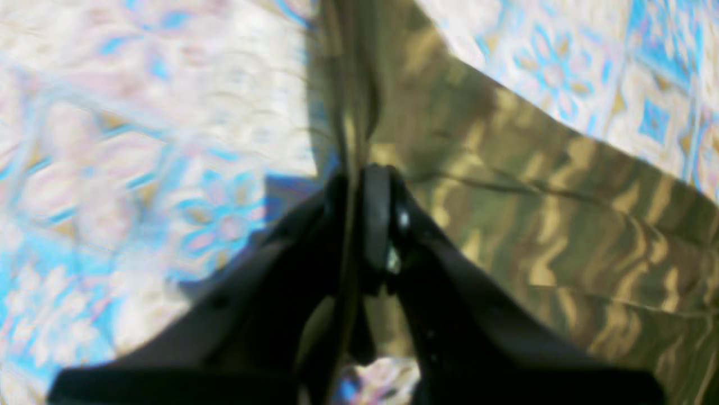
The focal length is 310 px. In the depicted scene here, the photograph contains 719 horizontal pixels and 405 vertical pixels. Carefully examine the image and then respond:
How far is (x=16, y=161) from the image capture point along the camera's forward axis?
174mm
